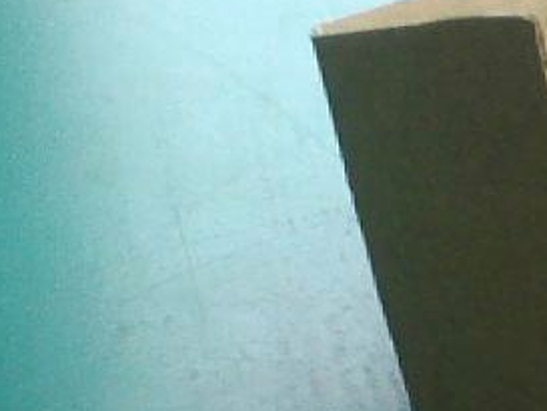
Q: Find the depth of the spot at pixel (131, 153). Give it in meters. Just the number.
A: 0.460
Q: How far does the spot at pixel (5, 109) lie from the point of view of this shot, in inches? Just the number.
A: 18.8
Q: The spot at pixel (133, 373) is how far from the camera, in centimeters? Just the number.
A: 38.4
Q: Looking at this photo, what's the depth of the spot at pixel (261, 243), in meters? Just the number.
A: 0.427
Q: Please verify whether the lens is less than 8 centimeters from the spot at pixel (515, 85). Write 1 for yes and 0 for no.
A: 0
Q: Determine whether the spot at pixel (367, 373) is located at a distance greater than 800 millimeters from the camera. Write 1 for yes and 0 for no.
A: 0
